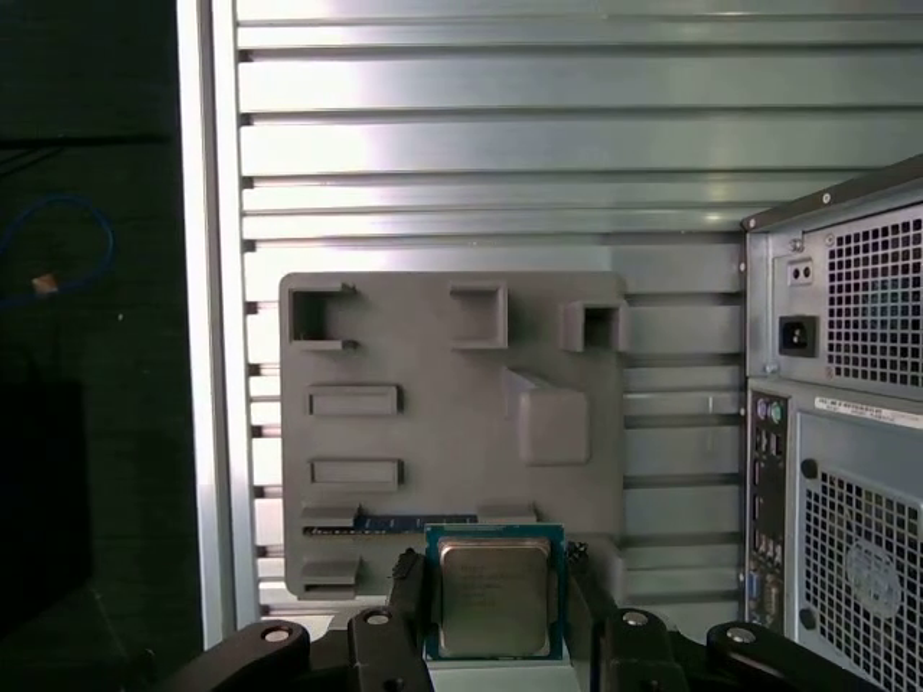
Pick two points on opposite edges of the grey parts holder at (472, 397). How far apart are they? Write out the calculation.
Physical size ≈ 21.6 cm
Edge pixels: (283, 436), (622, 432)
Apparent size = √((622 − 283)² + (436 − 432)²) = 339 px
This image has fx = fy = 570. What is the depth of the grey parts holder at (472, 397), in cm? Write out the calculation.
Depth = focal length × physical size / apparent size = 570 × 21.6 / 339 = 36.3 cm
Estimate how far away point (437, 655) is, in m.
0.153
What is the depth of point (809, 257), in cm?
31.9
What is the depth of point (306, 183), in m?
0.363
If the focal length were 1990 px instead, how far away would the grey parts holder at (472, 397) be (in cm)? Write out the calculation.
Depth = focal length × physical size / apparent size = 1990 × 21.6 / 339 = 126.8 cm
